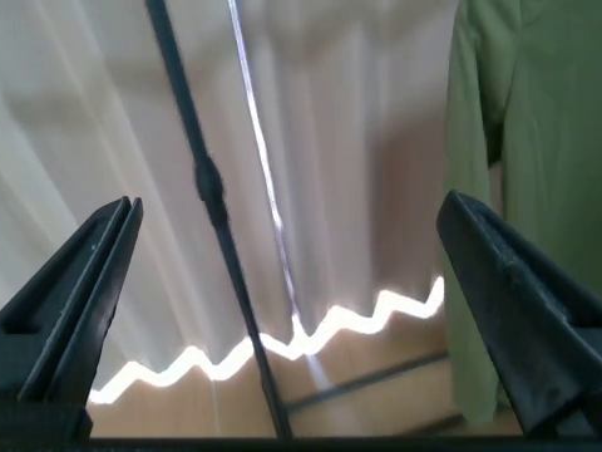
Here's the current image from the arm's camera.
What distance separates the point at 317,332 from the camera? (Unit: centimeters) 117.0 cm
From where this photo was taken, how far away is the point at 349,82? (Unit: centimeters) 68.5 cm
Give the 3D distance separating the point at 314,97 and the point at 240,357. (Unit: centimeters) 73.7 cm
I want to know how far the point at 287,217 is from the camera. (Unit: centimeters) 84.5 cm
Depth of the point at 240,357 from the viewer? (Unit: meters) 1.108 m
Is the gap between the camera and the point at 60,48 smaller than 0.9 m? Yep
